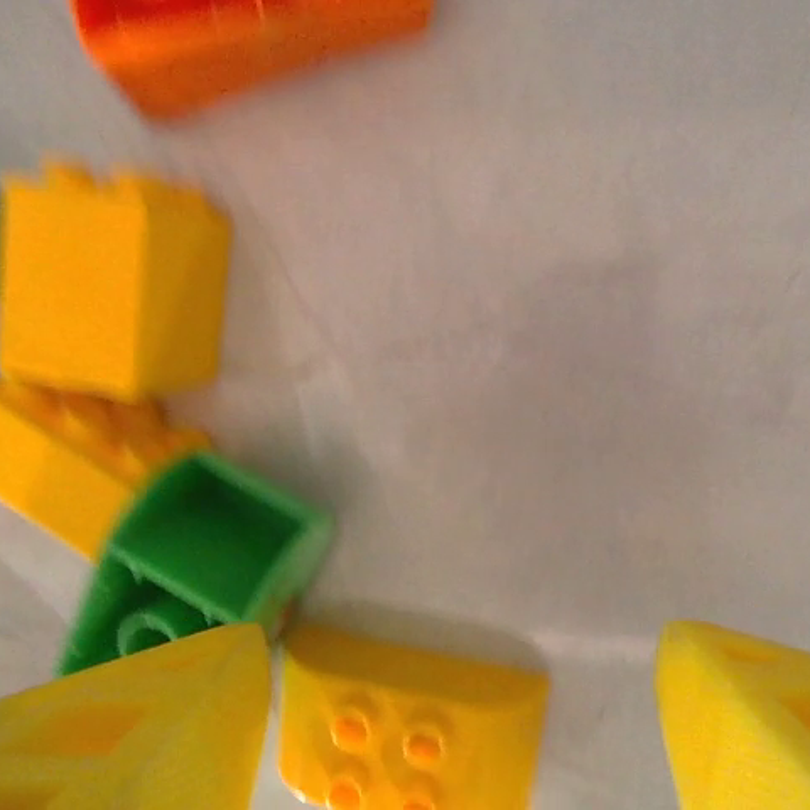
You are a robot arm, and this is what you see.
Q1. sideways and vertical correction to aim the gripper at the rounded yellow brick at 409,718? Round it. Write numbers in words.
A1. Left: one centimetre; down: five centimetres

Q2. What is the forward (approach-axis) distance from the jaw tips to the rounded yellow brick at 409,718? Round it. Write numbers in words.
A2. Three centimetres

